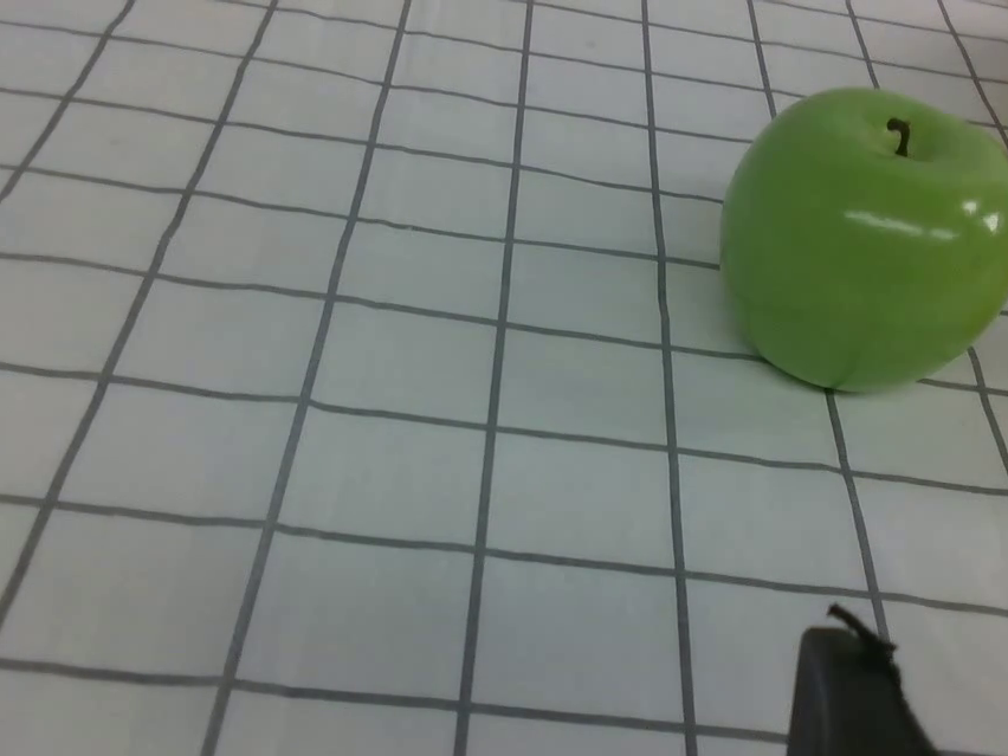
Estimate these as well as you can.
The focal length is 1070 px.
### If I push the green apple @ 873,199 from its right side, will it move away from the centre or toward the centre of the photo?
toward the centre

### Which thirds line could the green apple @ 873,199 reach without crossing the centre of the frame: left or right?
right

